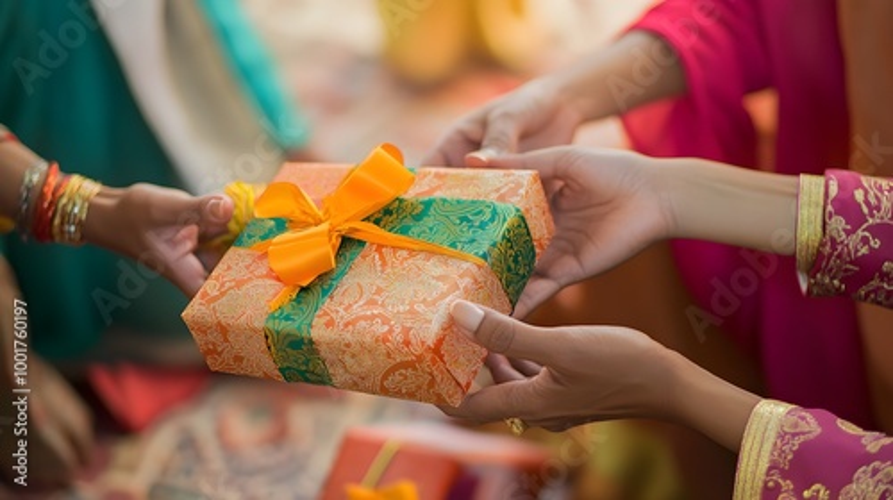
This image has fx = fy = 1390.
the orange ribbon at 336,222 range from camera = 88cm
